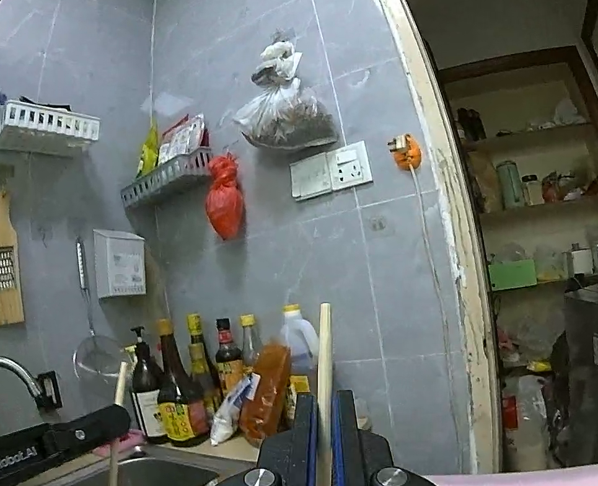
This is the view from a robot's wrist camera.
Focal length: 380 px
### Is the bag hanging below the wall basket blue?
No, the bag hanging there is red.

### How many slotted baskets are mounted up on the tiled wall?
Two baskets.

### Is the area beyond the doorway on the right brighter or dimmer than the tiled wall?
The area beyond the doorway is dimmer than the tiled wall.

### quick q: the steel sink near [167, 477] under 1 meter from the cam? Reply YES or NO.
YES

